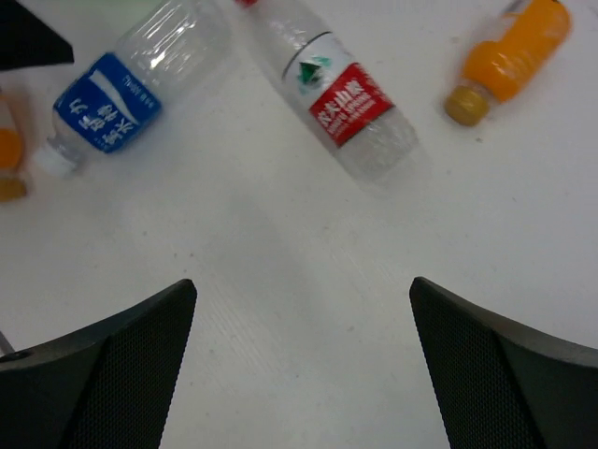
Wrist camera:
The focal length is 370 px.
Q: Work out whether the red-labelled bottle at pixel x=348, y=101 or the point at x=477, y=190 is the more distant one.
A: the point at x=477, y=190
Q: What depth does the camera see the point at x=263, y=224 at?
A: around 36.1cm
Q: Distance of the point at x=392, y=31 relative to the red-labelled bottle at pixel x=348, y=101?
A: around 13.1cm
